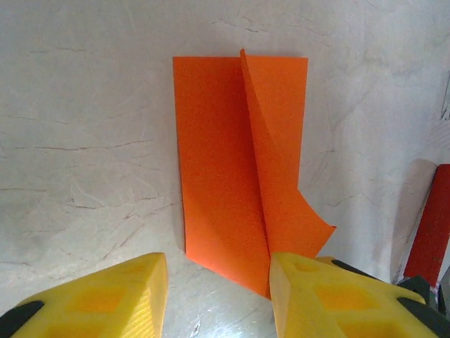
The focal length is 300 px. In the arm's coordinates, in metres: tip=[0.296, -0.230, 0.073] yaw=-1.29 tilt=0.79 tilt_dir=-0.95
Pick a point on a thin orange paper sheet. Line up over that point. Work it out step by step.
Thin orange paper sheet: pixel (228, 161)
Going straight down, the gripper lands at: (132, 217)
Gap right in the image ≈ 0.053 m
Gap up in the image ≈ 0.017 m
Image right, in the arm's axes = (cos(yaw), sin(yaw)) = (cos(-1.29), sin(-1.29)) = (0.277, -0.961)
Image up, in the arm's axes = (-sin(yaw), cos(yaw)) = (0.961, 0.277)
Move = gap right · image right + gap up · image up = 0.053 · (0.277, -0.961) + 0.017 · (0.961, 0.277) = (0.031, -0.046) m
New position = tip + move = (0.296, -0.230) + (0.031, -0.046) = (0.327, -0.276) m
Distance to move = √(0.031² + (-0.046)²) = 0.055 m
Lined up to begin with (within 0.02 m)? 0.055 ≥ 0.02, so no
